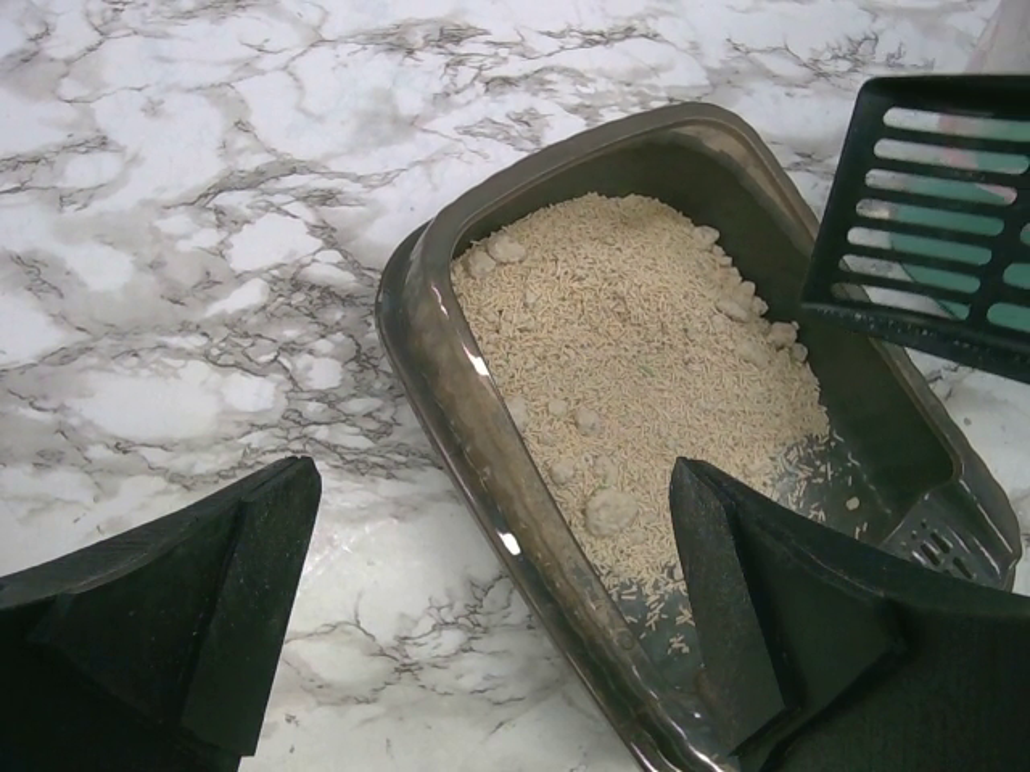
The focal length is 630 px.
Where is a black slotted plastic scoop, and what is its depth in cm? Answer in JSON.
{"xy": [921, 258], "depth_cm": 24.8}
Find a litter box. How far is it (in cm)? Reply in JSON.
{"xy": [898, 457], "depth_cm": 38.5}
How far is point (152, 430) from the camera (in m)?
0.363
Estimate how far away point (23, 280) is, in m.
0.380
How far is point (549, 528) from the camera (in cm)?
29.1
